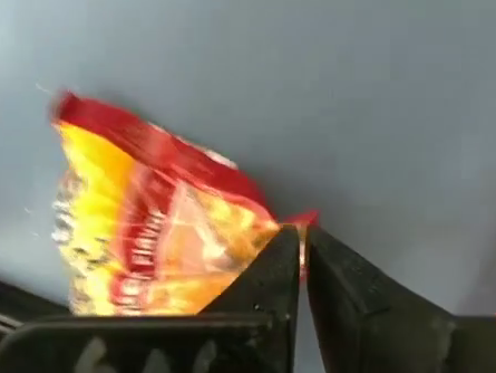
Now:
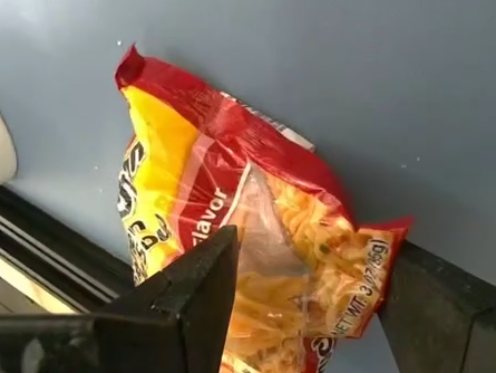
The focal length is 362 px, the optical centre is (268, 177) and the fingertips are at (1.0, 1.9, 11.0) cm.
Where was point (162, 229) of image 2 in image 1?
[103, 252]
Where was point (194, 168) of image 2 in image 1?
[133, 192]
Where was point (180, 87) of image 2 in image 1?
[116, 123]
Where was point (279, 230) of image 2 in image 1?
[213, 238]
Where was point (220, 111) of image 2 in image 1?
[153, 141]
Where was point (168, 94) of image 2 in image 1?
[106, 130]
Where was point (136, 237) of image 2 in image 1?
[78, 262]
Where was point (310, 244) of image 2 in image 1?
[244, 245]
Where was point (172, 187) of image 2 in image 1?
[113, 211]
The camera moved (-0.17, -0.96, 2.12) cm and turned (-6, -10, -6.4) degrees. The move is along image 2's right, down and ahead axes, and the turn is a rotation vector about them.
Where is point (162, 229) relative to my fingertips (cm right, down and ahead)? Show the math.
In image 1: (103, 252)
Lens distortion: small
Corrected for the turn = (103, 252) rotated by (6, 10, 6.4) degrees = (171, 196)
Shift in y = 196 - 229 = -33 px
Pixels from centre = 196 - 177 = 19 px
Depth = (focal length × move down - pixels from centre × move ahead) / shift = (362 × (-0.96) - 19 × 2.12) / (-33) = (-347.52 - 40.28) / (-33) = -387.8 / (-33) = 11.8 cm
Right of the camera = (x - centre x) × depth / focal length = (162 - 268) × 11.8 / 362 = -3.5 cm
Down from the camera = (y - centre y) × depth / focal length = (229 - 177) × 11.8 / 362 = 1.7 cm
From the fingertips = (right, down, depth) - fingertips = (-3.5, 1.7, 11.8) - (1.0, 1.9, 11.0) = (-4.5, -0.2, 0.8) cm
Is that point where the fingertips would close? maybe
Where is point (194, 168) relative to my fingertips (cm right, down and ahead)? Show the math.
In image 1: (133, 192)
Lens distortion: small
Corrected for the turn = (133, 192) rotated by (6, 10, 6.4) degrees = (202, 143)
Shift in y = 143 - 168 = -25 px
Pixels from centre = 143 - 177 = -34 px
Depth = (focal length × move down - pixels from centre × move ahead) / shift = (362 × (-0.96) - (-34) × 2.12) / (-25) = (-347.52 - (-72.08)) / (-25) = -275.44 / (-25) = 11.0 cm
Right of the camera = (x - centre x) × depth / focal length = (194 - 268) × 11.0 / 362 = -2.2 cm
Down from the camera = (y - centre y) × depth / focal length = (168 - 177) × 11.0 / 362 = -0.3 cm
From the fingertips = (right, down, depth) - fingertips = (-2.2, -0.3, 11.0) - (1.0, 1.9, 11.0) = (-3.2, -2.2, 0.0) cm
Is that point where the fingertips would close? no
